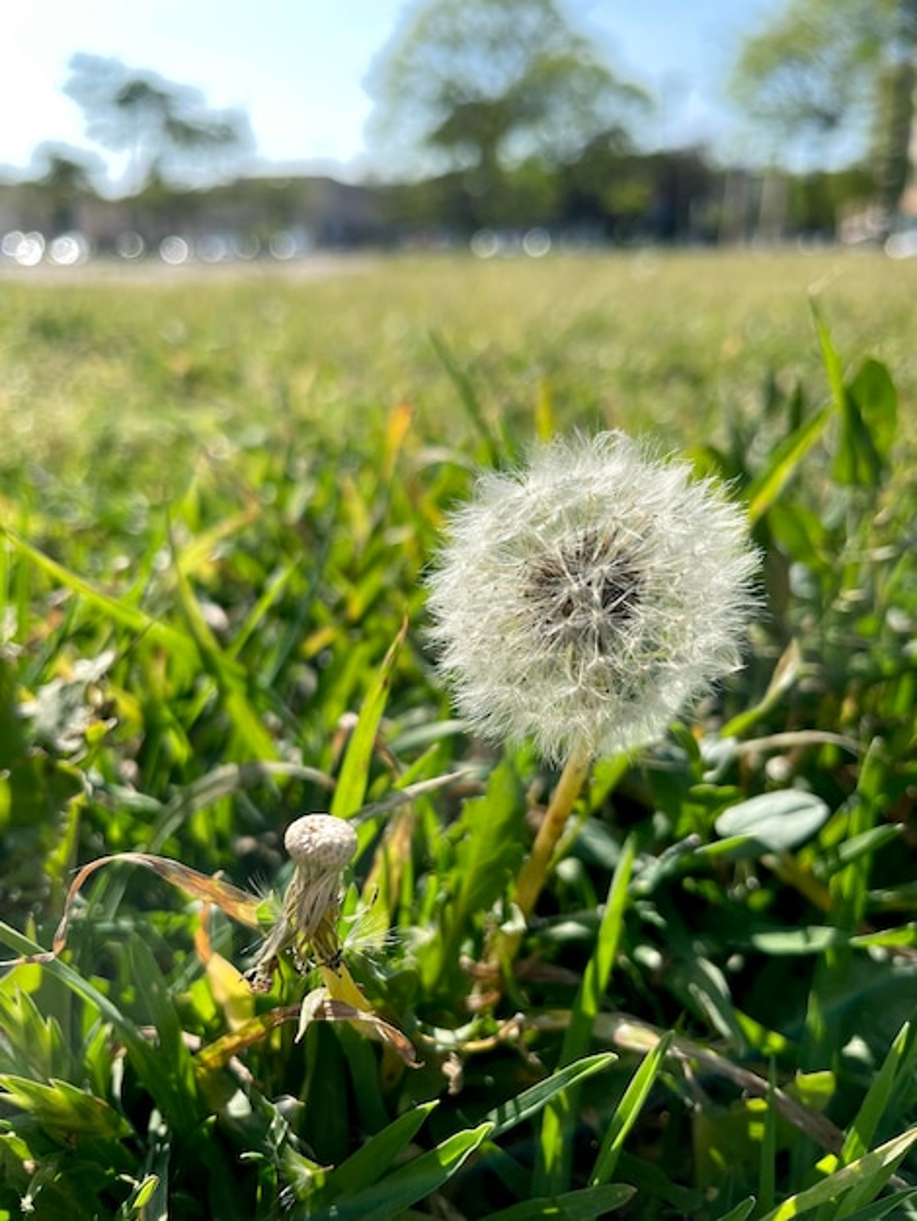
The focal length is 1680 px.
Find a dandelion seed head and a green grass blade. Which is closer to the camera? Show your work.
Dandelion seed head: at (588, 597), depth ≈ 20.2 cm
Green grass blade: at (584, 1030), depth ≈ 22.7 cm
Depths: 20.2 < 22.7
Answer: dandelion seed head
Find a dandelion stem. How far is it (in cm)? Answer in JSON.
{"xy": [551, 831], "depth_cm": 23.2}
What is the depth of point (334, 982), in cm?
19.6
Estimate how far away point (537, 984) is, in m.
0.250
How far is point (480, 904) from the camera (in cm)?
24.0
